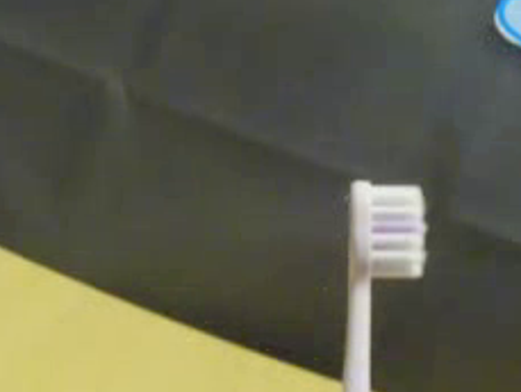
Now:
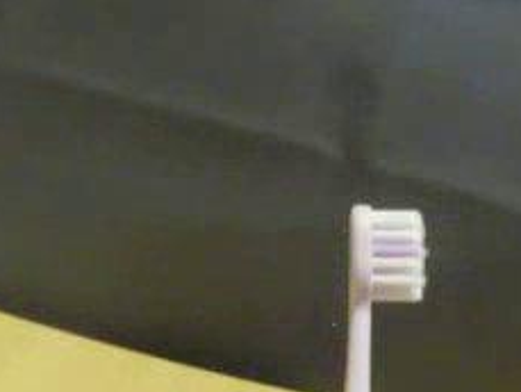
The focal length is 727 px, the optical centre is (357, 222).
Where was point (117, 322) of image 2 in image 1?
[222, 321]
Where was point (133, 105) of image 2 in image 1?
[261, 147]
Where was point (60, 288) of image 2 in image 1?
[178, 288]
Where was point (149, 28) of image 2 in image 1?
[281, 86]
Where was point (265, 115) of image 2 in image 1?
[369, 166]
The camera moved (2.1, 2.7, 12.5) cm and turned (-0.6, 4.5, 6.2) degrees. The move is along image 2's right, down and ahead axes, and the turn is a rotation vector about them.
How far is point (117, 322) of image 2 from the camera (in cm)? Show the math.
In image 1: (222, 321)
Lens distortion: too large to triangulate
Estimated depth ≈ 56.7 cm
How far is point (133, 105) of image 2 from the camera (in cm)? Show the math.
In image 1: (261, 147)
Lens distortion: too large to triangulate
Estimated depth ≈ 51.4 cm
